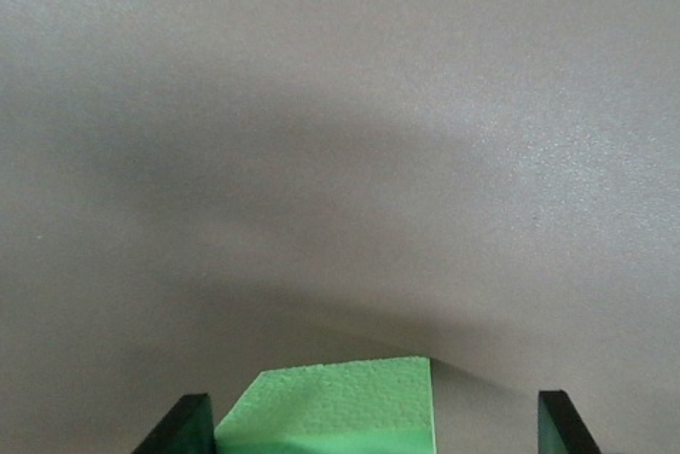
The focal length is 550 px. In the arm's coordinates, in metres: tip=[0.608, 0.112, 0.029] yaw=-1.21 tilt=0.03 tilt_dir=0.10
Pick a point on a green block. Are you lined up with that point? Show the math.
Green block: at (327, 453)
Spot straight below the gripper: (378, 400)
Gap right in the image ≈ -0.011 m
Gap up in the image ≈ -0.001 m
Image right, in the arm's axes = (cos(yaw), sin(yaw)) = (cos(-1.21), sin(-1.21)) = (0.353, -0.936)
Image up, in the arm's axes = (-sin(yaw), cos(yaw)) = (0.936, 0.353)
Move = gap right × image right + gap up × image up = -0.011 × (0.353, -0.936) + (-0.001) × (0.936, 0.353) = (-0.005, 0.010) m
New position = tip + move = (0.608, 0.112) + (-0.005, 0.010) = (0.603, 0.122) m
Length of the move = √((-0.005)² + 0.010²) = 0.011 m
Lined up (within 0.02 m)? 0.011 < 0.02, so yes
